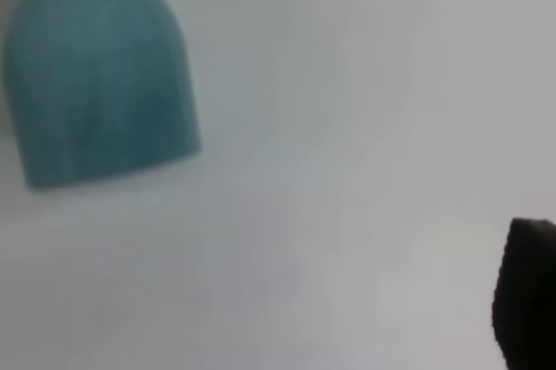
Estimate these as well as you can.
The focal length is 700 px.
<question>How far off is the pencil sharpener located at (97, 101) from the hand's fingertips? (in m)</question>
<answer>0.104 metres, roughly.</answer>
